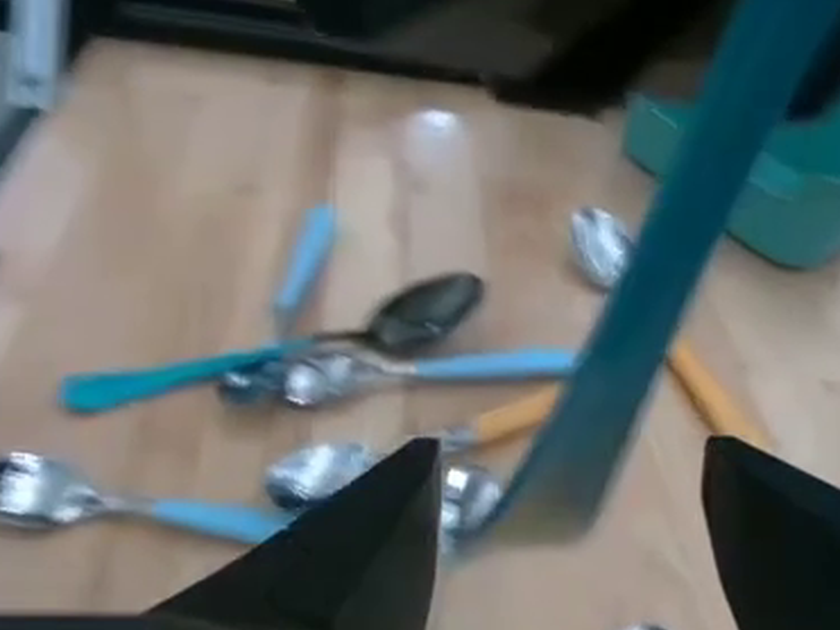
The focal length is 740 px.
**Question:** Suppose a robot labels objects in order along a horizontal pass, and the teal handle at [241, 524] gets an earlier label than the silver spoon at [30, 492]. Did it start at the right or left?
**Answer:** Right.

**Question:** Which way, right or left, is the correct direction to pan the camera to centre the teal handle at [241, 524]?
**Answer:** Left.

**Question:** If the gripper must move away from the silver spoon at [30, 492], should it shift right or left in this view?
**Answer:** Right.

